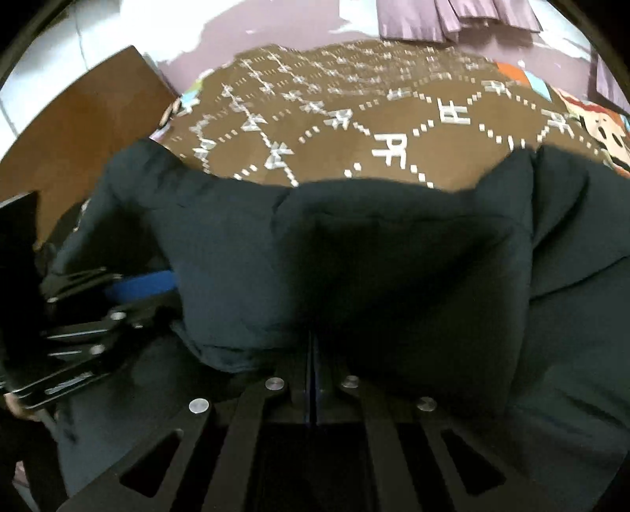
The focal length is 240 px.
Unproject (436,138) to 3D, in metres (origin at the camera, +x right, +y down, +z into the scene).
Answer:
(0.093, -0.099, 0.140)

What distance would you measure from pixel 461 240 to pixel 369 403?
0.283 feet

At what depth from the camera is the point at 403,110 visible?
0.536 ft

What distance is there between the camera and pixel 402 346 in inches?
4.00

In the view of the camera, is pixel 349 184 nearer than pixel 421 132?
Yes

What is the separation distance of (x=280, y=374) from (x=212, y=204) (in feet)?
0.333

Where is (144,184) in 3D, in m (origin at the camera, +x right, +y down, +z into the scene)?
(-0.135, -0.073, 0.154)

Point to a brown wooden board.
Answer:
[79,133]

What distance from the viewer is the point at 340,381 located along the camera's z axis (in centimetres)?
7.8

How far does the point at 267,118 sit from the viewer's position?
0.237m

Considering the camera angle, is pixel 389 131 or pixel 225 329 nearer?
pixel 225 329

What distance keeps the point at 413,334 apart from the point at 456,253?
0.044 m

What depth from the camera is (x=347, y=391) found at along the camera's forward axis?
7.2cm

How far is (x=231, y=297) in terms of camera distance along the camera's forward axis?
11.2 centimetres

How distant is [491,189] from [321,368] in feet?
0.437

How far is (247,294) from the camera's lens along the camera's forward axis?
4.31 inches

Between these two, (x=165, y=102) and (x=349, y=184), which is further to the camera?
(x=165, y=102)

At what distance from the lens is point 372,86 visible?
241 mm
